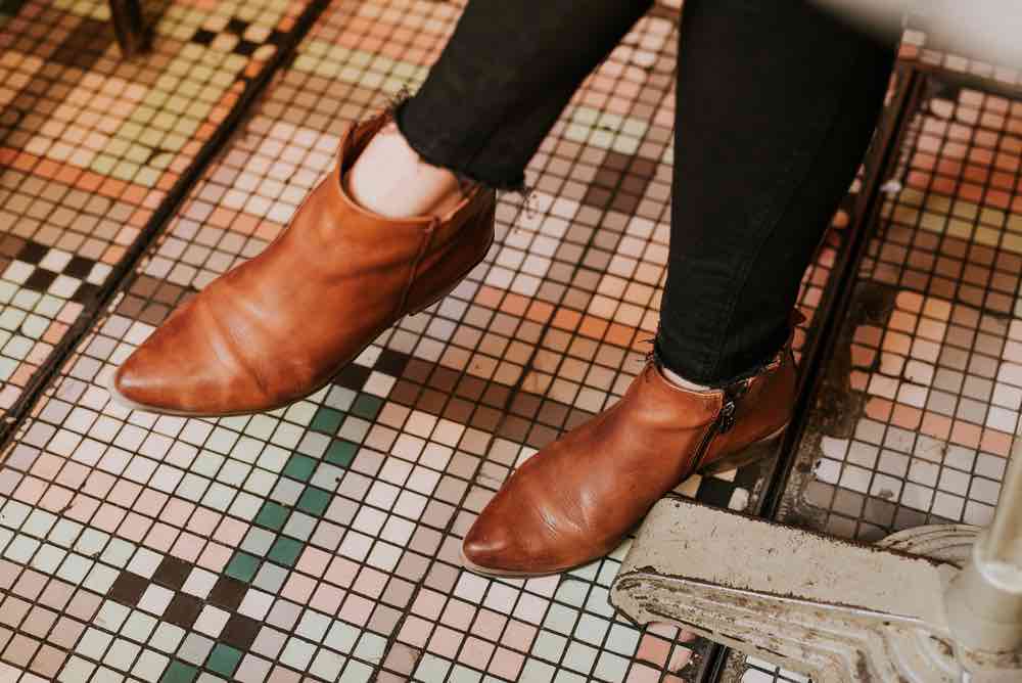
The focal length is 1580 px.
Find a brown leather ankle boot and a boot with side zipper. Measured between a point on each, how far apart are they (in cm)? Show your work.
Brown leather ankle boot: pixel (304, 302), depth ≈ 99.0 cm
Boot with side zipper: pixel (624, 467), depth ≈ 102.9 cm
Gap across the image ≈ 23.0 cm
Depth gap = 102.9 − 99.0 = 3.9 cm
Distance = √(gap across the image² + depth gap²) = √(23.0² + 3.9²) = 23.3 cm
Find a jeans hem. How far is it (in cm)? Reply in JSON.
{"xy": [450, 164], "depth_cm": 90.7}
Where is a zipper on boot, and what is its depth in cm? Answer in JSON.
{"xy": [722, 419], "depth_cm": 102.3}
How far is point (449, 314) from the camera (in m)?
1.20
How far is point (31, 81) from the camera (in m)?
1.36
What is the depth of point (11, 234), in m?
1.24
